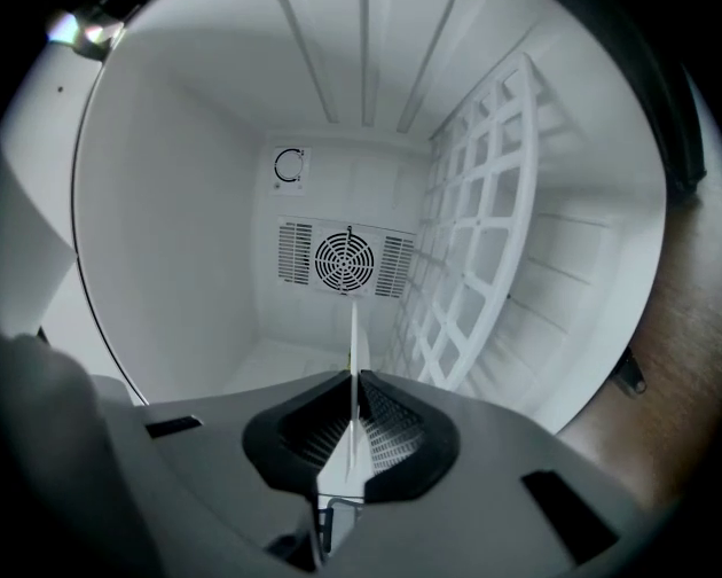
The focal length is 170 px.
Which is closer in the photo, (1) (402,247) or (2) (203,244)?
(2) (203,244)

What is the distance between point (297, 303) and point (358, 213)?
0.530 feet

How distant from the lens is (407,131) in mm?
153

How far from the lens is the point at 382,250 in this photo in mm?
226

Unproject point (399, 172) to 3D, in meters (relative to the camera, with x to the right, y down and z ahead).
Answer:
(0.048, -0.146, 0.190)

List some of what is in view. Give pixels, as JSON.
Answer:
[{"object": "white fridge", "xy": [188, 250]}, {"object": "plate", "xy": [354, 330]}]

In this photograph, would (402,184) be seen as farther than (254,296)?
No

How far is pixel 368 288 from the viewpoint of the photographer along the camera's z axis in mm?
247

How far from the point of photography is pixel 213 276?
0.536 ft

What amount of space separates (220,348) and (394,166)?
326 millimetres

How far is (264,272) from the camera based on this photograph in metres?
0.243

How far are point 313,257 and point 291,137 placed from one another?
16.7 centimetres

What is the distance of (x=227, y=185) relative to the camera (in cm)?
14.8

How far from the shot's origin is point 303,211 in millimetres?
212

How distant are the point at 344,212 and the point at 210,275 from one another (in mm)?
179

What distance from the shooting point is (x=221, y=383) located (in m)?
0.184

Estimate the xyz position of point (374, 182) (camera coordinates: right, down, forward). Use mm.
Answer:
(17, -133, 196)

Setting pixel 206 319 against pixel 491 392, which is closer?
pixel 206 319
